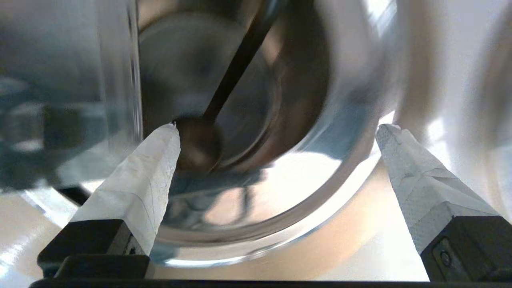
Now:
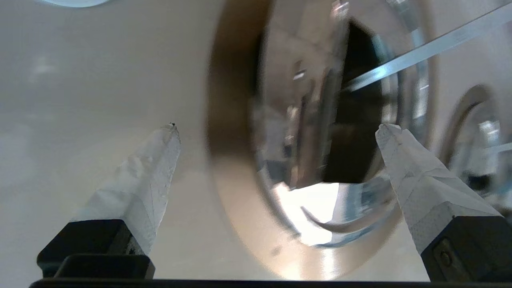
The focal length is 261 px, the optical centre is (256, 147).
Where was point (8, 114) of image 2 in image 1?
out of view
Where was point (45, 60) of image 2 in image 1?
out of view
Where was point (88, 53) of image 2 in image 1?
out of view
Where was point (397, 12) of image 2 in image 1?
out of view
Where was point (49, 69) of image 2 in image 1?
out of view
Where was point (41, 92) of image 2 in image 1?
out of view
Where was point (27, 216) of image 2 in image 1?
out of view
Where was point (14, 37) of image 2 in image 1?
out of view
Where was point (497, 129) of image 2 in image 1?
out of view
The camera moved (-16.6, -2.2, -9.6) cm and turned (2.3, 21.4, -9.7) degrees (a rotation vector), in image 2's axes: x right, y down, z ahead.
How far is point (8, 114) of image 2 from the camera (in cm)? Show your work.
Same point in image 1: out of view, so can't triangulate
Depth ≈ 10.1 cm
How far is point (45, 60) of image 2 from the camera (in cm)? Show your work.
Same point in image 1: out of view, so can't triangulate
Depth ≈ 10.7 cm
